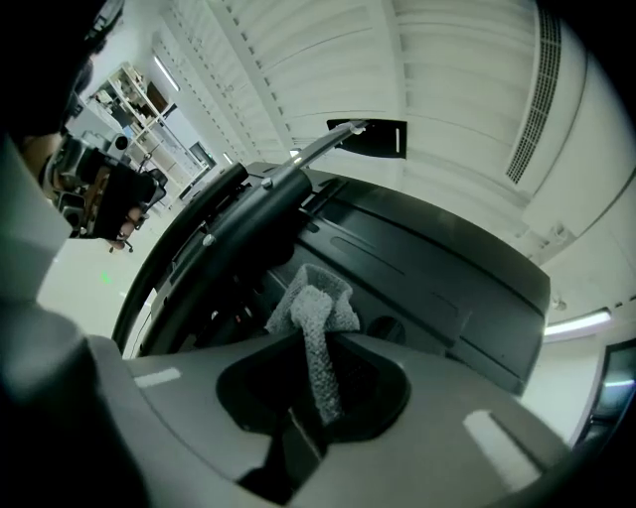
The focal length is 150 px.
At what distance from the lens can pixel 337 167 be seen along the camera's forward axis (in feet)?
6.571

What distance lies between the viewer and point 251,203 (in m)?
0.151

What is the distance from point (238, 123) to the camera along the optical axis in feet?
7.943

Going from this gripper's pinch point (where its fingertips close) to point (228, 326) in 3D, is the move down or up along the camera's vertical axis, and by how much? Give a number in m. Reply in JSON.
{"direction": "down", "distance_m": 0.064}

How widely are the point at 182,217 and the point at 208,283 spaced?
223 mm

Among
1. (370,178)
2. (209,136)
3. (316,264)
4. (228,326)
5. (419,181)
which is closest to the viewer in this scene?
(316,264)

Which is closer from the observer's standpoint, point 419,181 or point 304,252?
point 304,252

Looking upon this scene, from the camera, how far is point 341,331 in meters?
0.092

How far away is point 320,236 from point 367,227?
0.425 ft

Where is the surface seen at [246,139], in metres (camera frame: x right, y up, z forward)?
(-1.651, 2.634, 2.765)

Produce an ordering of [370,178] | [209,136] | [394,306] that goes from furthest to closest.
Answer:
1. [209,136]
2. [370,178]
3. [394,306]

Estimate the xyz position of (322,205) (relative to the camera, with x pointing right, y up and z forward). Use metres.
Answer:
(0.007, 0.090, 0.273)

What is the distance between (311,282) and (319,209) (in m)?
0.186

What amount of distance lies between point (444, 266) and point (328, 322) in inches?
8.03

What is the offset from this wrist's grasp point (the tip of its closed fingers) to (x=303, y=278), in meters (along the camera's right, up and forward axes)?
(-0.005, 0.033, 0.012)

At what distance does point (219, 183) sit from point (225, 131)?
4816mm

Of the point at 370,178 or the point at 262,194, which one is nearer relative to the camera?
the point at 262,194

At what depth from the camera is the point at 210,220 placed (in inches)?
10.93

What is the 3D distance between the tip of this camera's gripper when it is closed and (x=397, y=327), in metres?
0.075

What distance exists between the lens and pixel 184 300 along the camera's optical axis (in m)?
0.127

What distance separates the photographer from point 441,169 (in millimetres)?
1046

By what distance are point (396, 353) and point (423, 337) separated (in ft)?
0.211

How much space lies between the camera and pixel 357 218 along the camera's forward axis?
276 millimetres

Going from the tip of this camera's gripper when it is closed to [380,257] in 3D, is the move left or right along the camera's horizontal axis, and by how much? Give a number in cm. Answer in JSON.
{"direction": "right", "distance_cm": 6.4}

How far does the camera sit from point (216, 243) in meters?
0.138

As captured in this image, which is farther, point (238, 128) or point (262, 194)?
point (238, 128)

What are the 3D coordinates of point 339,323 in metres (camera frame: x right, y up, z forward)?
(0.013, -0.046, 0.092)
